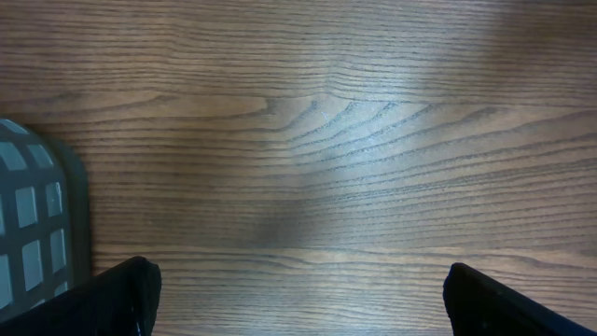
Can you tell if point <324, 98> is more than 500 millimeters away from the camera? -> no
How far into the scene is point <473, 143>, counting from the camera? -> 250 millimeters
320 millimeters: is point <152, 203> farther than that from the camera? -> no
What distance is there between point <261, 299> and point <324, 98>? -> 175 millimeters
